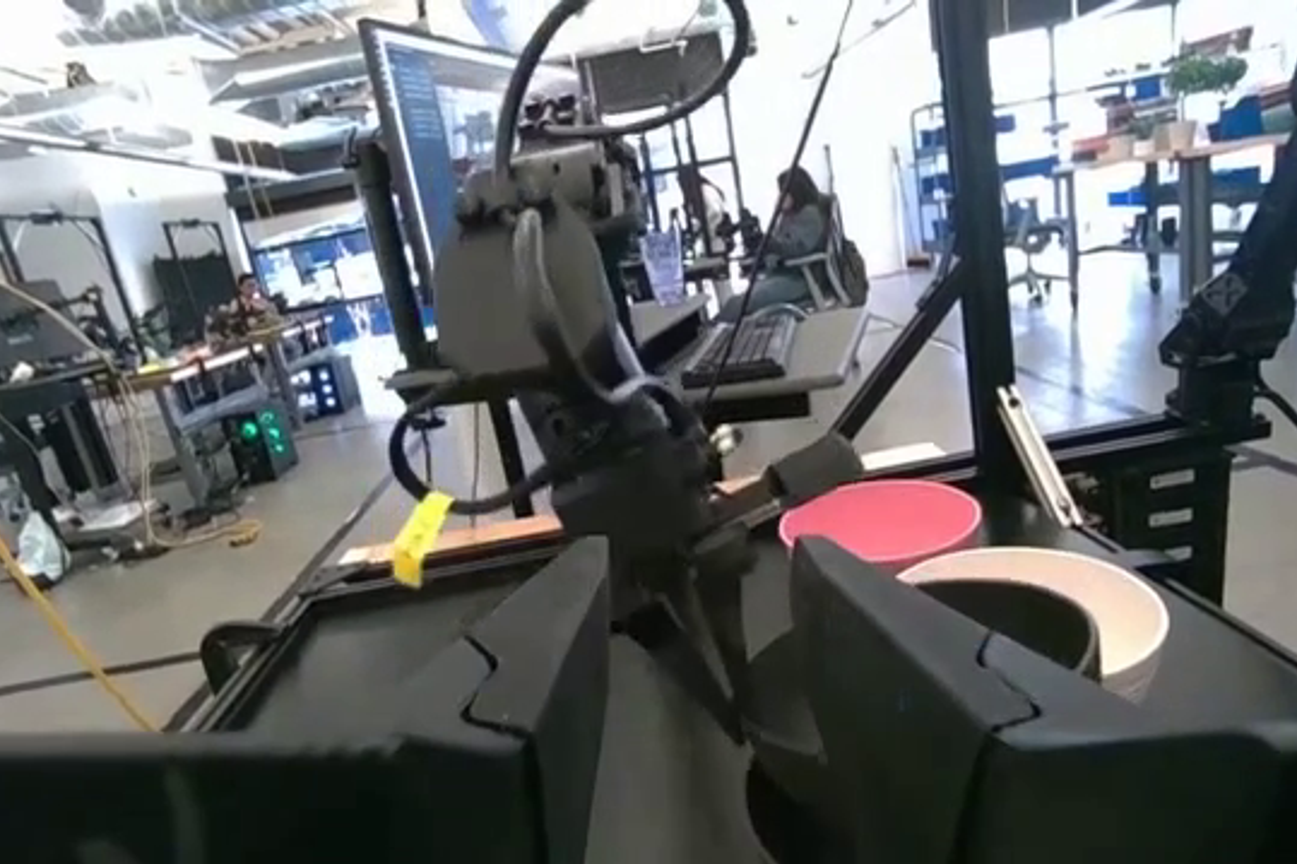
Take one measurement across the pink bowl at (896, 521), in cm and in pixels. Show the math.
Actual size ≈ 15.2 cm
Edges: (780, 523), (978, 523)
Size in the image = 978 - 780 = 198 px
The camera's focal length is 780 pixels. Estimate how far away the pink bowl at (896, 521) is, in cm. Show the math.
Depth = focal length * actual size / size in the image = 780 * 15.2 / 198 = 59.9 cm
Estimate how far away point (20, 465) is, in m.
4.023
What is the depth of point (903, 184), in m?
4.826
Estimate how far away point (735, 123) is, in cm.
460.4
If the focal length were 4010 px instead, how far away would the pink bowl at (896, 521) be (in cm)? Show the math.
Depth = focal length * actual size / size in the image = 4010 * 15.2 / 198 = 307.8 cm
